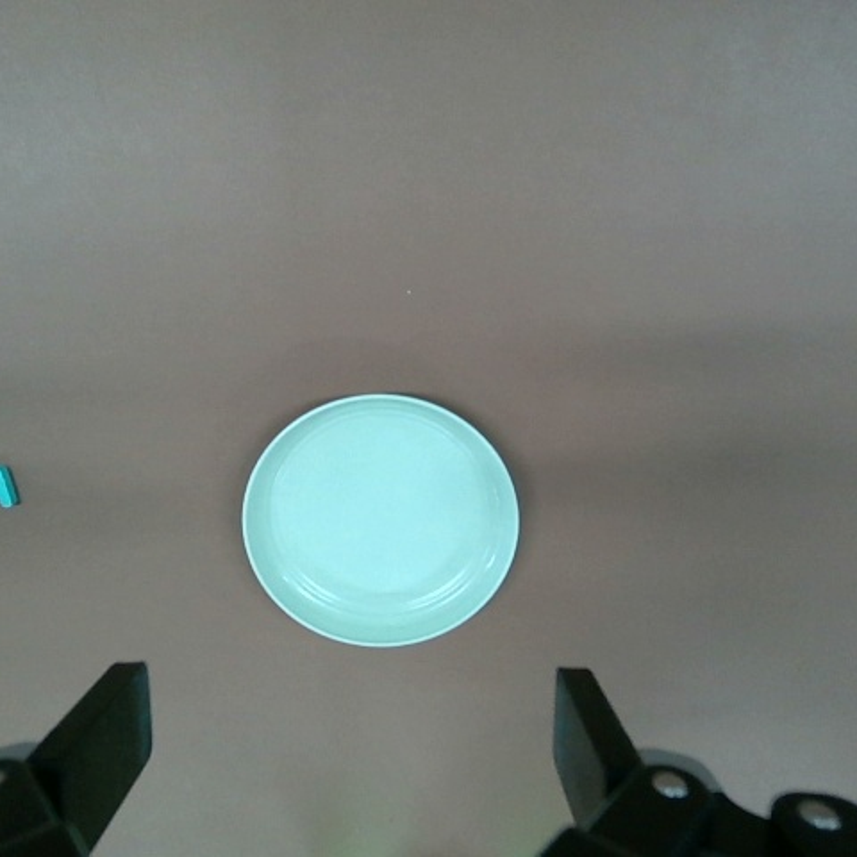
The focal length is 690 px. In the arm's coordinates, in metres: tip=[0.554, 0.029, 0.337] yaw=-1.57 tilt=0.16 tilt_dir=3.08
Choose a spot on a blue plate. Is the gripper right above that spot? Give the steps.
Blue plate: at (382, 509)
Spot straight below the gripper: (388, 391)
Gap right in the image ≈ -0.005 m
Gap up in the image ≈ -0.095 m
Image right, in the arm's axes = (cos(yaw), sin(yaw)) = (cos(-1.57), sin(-1.57)) = (0.001, -1.000)
Image up, in the arm's axes = (-sin(yaw), cos(yaw)) = (1.000, 0.001)
Move = gap right · image right + gap up · image up = -0.005 · (0.001, -1.000) + (-0.095) · (1.000, 0.001) = (-0.095, 0.005) m
Target = tip + move = (0.554, 0.029) + (-0.095, 0.005) = (0.459, 0.034) m
Length of the move = √((-0.095)² + 0.005²) = 0.095 m
Lined up (within 0.02 m)? 0.095 ≥ 0.02, so no
